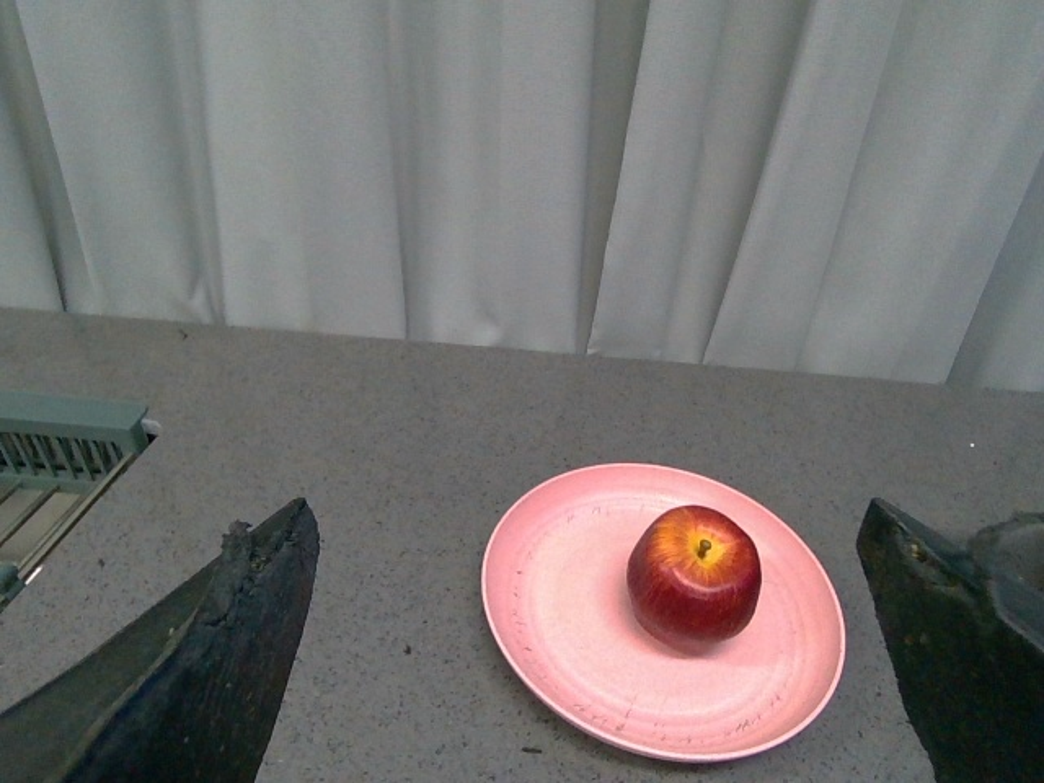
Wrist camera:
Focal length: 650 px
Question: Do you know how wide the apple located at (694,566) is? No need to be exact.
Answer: roughly 8 cm

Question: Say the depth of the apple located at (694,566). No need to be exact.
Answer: roughly 37 cm

